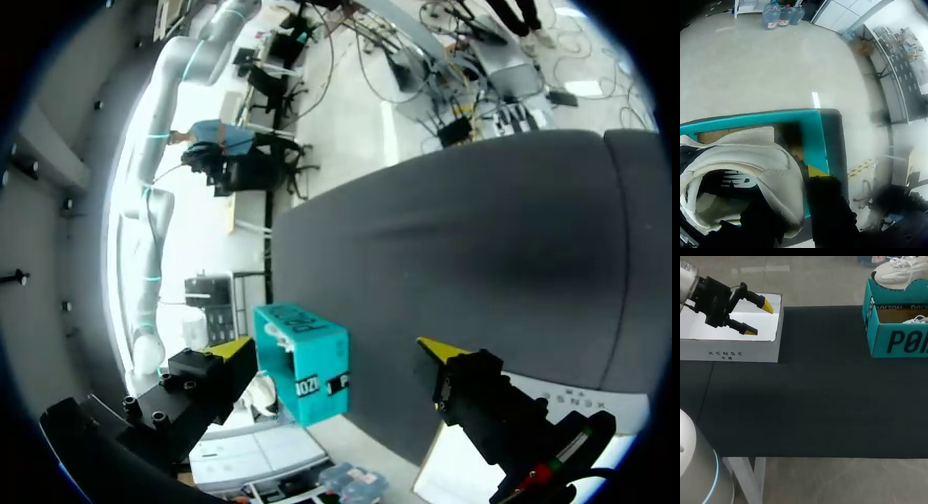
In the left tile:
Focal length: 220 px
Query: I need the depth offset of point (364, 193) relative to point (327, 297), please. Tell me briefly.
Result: About -5.5 in.
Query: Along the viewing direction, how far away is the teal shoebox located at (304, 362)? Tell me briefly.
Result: Somewhere near 19.3 in.
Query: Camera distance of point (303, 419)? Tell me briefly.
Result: I'd say 19.1 in.
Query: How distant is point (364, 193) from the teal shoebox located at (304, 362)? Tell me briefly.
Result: My estimate is 17.0 in.
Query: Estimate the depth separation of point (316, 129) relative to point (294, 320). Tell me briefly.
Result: The gap is 63.7 in.
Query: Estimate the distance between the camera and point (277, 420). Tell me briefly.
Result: 102.5 in, roughly.
